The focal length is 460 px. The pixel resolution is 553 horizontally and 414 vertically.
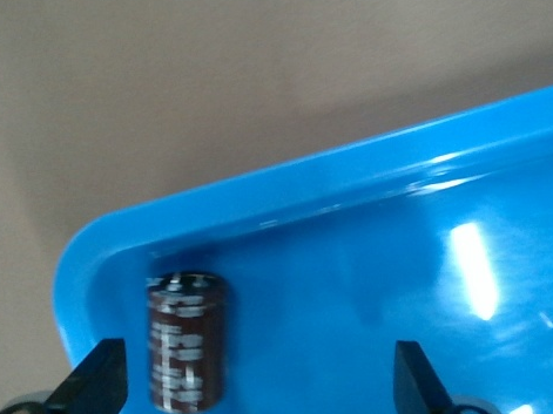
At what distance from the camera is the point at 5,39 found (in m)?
0.184

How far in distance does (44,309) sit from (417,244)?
0.533 ft

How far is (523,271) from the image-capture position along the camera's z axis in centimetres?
16.4

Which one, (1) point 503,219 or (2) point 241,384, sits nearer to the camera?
(1) point 503,219

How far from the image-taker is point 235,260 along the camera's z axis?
0.595 feet

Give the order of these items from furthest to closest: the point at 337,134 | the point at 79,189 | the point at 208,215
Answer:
1. the point at 79,189
2. the point at 337,134
3. the point at 208,215

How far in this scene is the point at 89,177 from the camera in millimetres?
189

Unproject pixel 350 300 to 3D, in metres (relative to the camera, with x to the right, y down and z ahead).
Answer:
(0.029, 0.036, 0.177)

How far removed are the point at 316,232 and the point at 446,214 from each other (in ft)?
0.159

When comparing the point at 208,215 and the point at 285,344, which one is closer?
the point at 208,215

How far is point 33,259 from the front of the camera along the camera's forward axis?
20.1 centimetres

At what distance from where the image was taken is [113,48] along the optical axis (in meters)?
0.177

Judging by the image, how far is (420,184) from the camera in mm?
164

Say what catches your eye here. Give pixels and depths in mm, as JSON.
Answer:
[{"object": "brown capacitor", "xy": [186, 343], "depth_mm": 160}]

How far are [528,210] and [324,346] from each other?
9.2cm

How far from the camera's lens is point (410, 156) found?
0.135 m

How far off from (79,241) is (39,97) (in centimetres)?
6.9

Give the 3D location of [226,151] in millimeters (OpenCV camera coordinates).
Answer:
(-20, -22, 177)
